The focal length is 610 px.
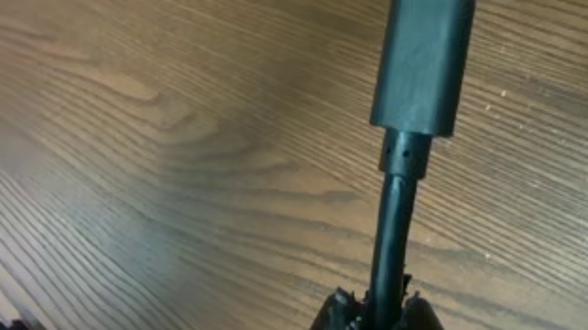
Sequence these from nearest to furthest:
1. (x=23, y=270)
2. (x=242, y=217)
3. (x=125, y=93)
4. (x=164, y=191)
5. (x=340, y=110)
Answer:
(x=340, y=110) < (x=242, y=217) < (x=164, y=191) < (x=125, y=93) < (x=23, y=270)

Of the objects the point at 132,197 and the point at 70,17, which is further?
the point at 70,17

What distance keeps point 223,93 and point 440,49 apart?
13.42 inches

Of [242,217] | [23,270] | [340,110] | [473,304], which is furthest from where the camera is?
[23,270]

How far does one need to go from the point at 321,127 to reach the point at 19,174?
0.31 meters

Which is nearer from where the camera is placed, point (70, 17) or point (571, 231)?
point (571, 231)

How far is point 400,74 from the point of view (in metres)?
0.09

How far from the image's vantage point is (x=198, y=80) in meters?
0.43

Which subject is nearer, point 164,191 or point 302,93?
point 302,93

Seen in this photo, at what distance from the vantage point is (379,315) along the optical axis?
0.273ft

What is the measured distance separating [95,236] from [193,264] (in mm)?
104

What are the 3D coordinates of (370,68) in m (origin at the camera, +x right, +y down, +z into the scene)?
(0.044, -0.055, 0.345)

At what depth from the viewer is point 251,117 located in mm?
398

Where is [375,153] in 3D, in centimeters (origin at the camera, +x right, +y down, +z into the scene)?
(4.6, -0.6, 33.7)

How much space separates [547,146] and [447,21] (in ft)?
0.72

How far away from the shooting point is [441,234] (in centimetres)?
30.9

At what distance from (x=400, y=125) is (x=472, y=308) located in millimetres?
233

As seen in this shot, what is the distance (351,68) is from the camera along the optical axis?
0.35 m

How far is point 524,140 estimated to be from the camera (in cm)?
28.5

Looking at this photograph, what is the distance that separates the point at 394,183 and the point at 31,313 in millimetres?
494

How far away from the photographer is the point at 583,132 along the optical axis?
0.879 ft

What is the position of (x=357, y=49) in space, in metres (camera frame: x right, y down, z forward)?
(0.037, -0.067, 0.352)

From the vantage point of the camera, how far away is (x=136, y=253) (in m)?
0.45
